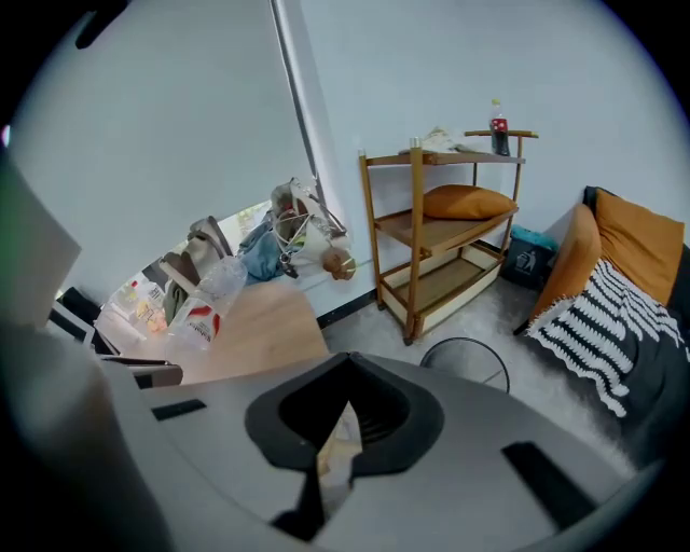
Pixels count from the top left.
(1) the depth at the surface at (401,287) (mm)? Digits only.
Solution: 867
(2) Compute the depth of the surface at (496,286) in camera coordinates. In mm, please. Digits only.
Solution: 770
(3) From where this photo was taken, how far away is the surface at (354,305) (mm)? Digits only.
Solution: 832
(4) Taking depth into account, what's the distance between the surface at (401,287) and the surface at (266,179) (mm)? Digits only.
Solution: 816
